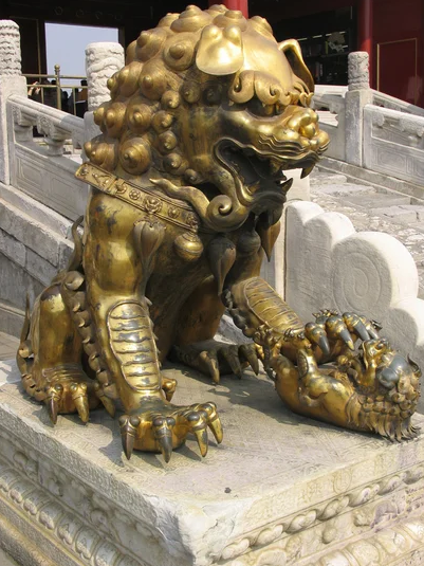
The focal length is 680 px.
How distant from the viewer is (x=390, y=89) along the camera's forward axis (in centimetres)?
1304

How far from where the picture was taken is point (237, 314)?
235 centimetres

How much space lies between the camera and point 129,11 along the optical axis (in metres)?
15.1

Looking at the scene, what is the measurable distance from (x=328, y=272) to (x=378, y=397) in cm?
124

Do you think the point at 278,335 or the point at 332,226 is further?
the point at 332,226

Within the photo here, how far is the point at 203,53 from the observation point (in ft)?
6.09

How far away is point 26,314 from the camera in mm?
2605

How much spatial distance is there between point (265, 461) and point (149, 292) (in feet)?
2.20

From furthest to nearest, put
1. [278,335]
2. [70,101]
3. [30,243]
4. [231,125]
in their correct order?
1. [70,101]
2. [30,243]
3. [278,335]
4. [231,125]

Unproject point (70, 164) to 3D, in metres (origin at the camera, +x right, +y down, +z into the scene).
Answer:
(-1.07, -0.90, 5.16)

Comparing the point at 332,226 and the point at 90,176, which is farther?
the point at 332,226

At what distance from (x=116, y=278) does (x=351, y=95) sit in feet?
22.3

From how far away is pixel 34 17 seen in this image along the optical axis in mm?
13955

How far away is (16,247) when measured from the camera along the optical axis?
5.53 m

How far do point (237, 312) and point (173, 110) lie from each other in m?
0.74

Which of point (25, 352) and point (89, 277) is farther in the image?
point (25, 352)

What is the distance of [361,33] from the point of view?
42.7 feet

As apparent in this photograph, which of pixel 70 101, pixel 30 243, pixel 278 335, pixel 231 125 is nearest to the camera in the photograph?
pixel 231 125

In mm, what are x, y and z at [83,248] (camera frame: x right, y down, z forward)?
(-417, -113, 2197)

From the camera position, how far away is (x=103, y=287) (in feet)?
6.78

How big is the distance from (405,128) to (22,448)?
6.31 metres

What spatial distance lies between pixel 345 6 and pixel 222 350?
1263 centimetres

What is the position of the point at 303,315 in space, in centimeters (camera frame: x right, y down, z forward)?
(46, 16, 336)
